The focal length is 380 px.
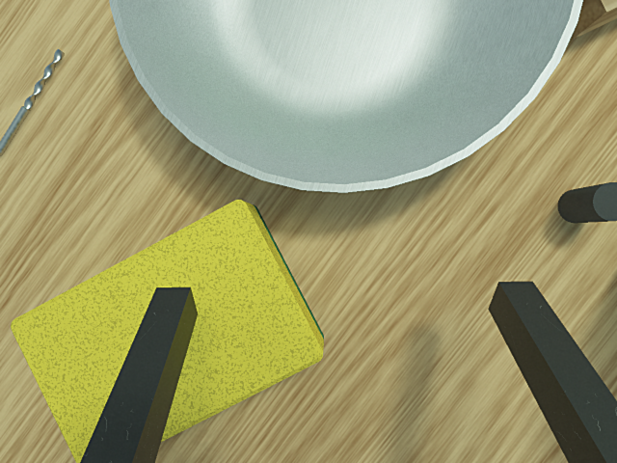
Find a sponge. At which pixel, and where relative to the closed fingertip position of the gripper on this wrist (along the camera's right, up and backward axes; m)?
[228, 338], offset (-0.044, -0.021, -0.026)

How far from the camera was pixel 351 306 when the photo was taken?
0.584ft

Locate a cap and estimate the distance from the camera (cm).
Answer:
(589, 204), 15.1 cm

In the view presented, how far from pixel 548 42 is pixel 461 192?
0.07m

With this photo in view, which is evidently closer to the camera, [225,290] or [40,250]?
[225,290]

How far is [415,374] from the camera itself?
17.6cm

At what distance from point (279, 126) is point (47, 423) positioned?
181mm

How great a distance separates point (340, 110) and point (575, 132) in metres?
0.11

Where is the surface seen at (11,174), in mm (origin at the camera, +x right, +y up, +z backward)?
(-146, 28, -188)

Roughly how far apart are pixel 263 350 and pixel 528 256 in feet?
0.41

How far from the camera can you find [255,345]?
153 mm

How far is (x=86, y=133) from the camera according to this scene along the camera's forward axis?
0.19 m

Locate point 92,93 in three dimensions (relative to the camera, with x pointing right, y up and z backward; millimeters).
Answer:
(-105, 67, -186)

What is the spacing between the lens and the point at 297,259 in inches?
7.08

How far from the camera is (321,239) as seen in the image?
0.18m

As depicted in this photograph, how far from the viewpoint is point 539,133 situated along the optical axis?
17.4cm

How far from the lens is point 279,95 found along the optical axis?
17.7 centimetres

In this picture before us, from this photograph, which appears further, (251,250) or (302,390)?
(302,390)

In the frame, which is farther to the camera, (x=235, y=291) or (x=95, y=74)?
(x=95, y=74)
